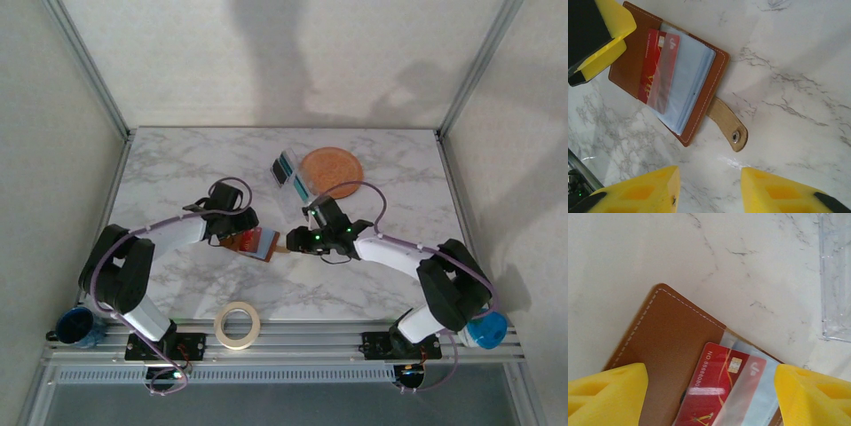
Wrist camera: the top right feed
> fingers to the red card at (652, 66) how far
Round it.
About 6 in straight-line.
